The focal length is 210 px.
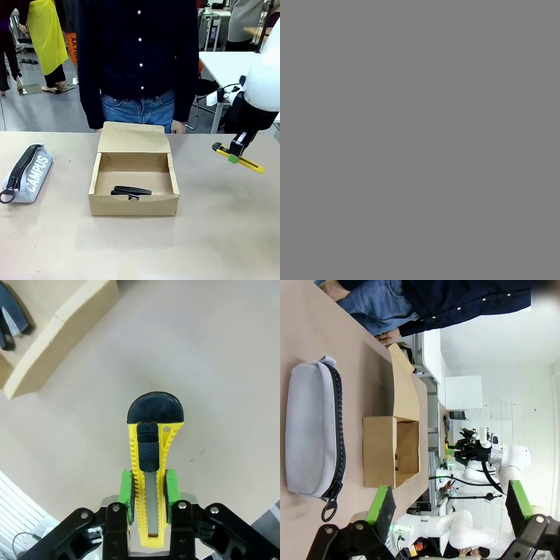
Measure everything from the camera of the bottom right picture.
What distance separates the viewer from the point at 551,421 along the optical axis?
10.002 feet

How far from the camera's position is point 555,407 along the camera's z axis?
301.9 cm

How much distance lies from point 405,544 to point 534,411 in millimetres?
3021

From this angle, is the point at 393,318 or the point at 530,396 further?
the point at 530,396

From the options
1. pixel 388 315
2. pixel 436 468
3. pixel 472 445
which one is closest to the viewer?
pixel 388 315

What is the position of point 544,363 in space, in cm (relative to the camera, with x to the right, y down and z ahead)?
(207.3, -96.0, 303.2)

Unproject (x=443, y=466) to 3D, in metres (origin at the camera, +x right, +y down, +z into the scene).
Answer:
(0.256, 0.508, 2.267)

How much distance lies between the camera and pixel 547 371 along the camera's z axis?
307.3cm

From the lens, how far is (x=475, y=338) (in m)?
2.521

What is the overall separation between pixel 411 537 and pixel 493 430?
2.651 metres

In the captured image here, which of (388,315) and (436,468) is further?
(436,468)

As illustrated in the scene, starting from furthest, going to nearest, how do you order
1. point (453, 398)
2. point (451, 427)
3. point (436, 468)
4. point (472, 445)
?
point (451, 427)
point (453, 398)
point (436, 468)
point (472, 445)

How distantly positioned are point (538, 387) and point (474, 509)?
7.715ft

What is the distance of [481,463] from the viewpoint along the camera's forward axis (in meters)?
0.815

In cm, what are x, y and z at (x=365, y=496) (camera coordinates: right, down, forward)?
(-14.5, 20.0, 51.8)

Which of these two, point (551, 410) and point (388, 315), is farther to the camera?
point (551, 410)

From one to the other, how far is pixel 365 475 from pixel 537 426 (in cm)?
330.6

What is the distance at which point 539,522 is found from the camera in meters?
0.080

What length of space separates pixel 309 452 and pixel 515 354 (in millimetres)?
3205

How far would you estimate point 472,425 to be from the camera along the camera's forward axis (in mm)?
3342

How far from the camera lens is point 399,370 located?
569mm

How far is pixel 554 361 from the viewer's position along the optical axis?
9.549 ft

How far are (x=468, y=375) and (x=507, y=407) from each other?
0.839 meters
